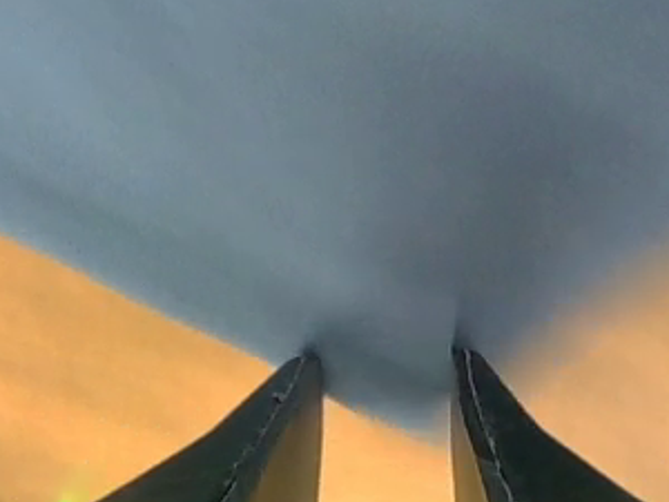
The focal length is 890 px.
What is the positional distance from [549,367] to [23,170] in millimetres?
93

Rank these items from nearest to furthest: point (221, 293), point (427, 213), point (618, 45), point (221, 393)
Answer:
point (618, 45) → point (427, 213) → point (221, 293) → point (221, 393)

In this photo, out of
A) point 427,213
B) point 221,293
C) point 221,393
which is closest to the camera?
point 427,213

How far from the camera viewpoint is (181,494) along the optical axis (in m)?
0.089

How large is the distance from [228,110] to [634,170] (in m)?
0.057

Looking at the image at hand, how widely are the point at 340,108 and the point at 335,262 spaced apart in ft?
0.103

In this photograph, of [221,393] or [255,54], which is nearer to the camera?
[255,54]

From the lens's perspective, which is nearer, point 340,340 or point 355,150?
point 355,150

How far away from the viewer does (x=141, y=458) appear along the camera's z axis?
20.2cm

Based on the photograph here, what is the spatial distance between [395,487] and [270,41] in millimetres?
115

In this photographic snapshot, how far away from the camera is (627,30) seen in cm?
10.5

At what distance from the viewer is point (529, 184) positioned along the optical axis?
12.5cm

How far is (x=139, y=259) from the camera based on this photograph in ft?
0.496

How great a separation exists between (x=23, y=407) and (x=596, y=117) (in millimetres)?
137

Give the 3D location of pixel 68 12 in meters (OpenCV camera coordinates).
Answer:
(-0.034, -0.031, 0.117)

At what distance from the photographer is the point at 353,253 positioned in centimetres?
14.1

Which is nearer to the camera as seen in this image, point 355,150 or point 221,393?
point 355,150

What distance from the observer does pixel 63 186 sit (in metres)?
0.141

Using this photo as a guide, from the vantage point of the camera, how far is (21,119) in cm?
13.2

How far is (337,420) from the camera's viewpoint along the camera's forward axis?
0.178 meters

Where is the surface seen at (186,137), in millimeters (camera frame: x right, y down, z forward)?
(-21, -16, 129)

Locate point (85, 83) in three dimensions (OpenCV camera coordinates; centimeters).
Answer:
(-3.4, -2.3, 12.5)

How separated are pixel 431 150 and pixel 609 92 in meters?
0.026
